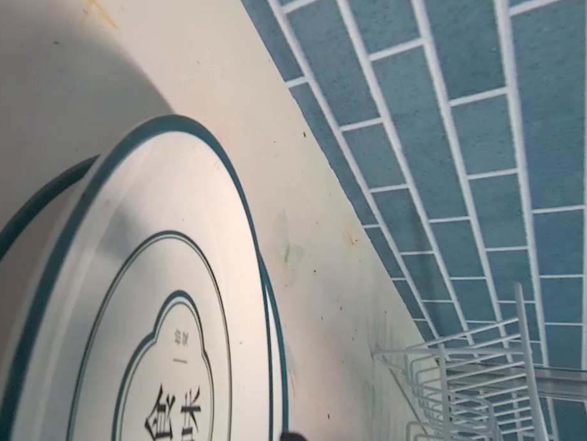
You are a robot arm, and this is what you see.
In this picture, how far from the camera is point (551, 162), in cm? Digits only.
43.8

What distance is point (414, 7) from the camera at, in cm? Digits only.
32.3

Tell me the distance from the camera to point (497, 302). In cm, please. Digits only.
65.4

If I'm looking through this camera, how far away is point (290, 323), in cm? Digits only.
29.3

